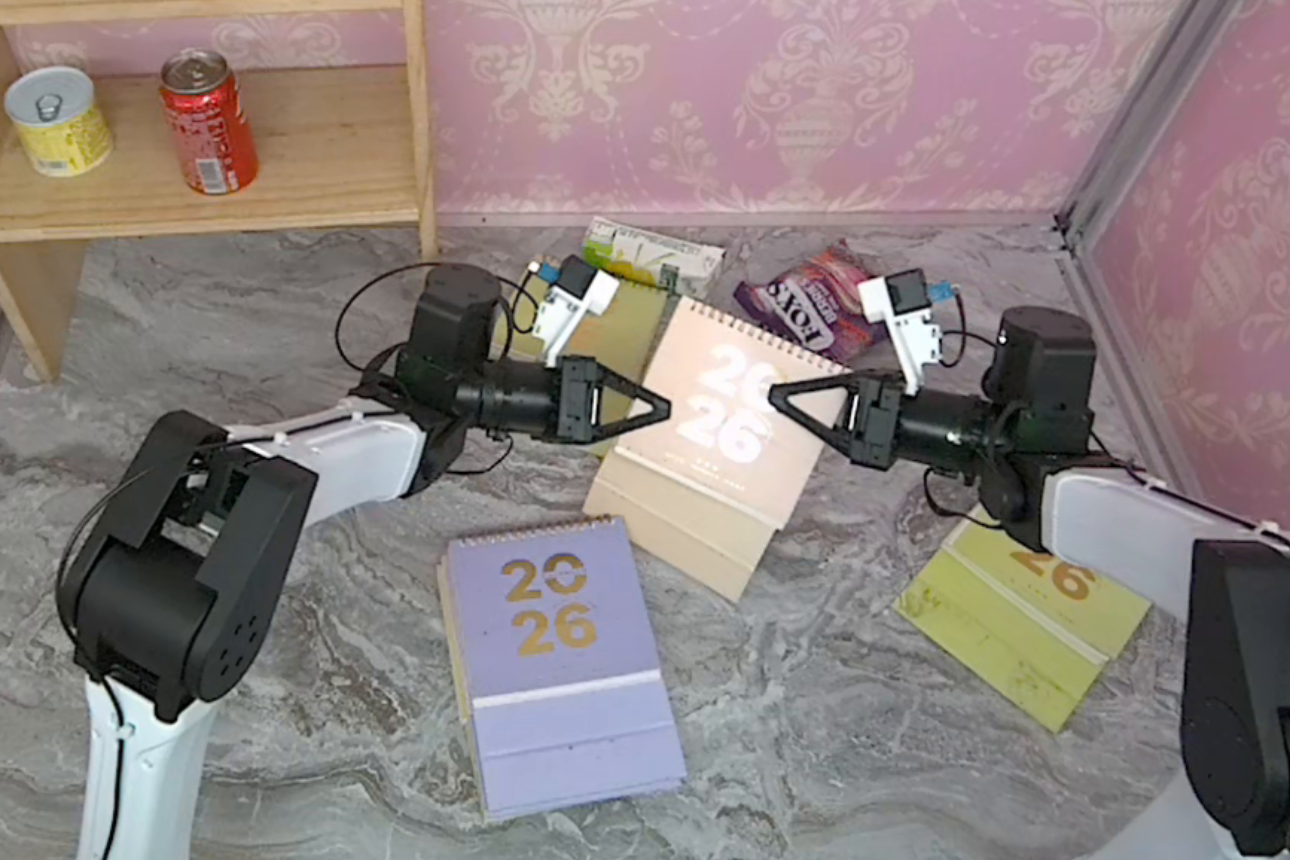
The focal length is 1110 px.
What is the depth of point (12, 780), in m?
0.859
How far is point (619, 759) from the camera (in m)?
0.828
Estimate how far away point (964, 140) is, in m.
1.187
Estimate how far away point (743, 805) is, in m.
0.839
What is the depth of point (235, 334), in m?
1.141
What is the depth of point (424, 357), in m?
0.798
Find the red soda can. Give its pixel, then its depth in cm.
(212, 118), 88.3 cm
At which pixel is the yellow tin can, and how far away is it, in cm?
(57, 113), 93.8 cm
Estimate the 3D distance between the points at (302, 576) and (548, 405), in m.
0.287
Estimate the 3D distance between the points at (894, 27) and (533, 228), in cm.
42.2
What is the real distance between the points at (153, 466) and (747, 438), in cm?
48.5
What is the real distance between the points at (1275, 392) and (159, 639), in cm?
95.7
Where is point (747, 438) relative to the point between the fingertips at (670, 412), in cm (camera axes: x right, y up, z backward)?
6.1, -2.0, 0.3
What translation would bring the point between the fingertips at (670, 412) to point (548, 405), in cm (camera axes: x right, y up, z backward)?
-9.9, 0.9, 4.0
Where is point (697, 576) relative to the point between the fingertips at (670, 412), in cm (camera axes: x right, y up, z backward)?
2.8, -13.9, -3.6
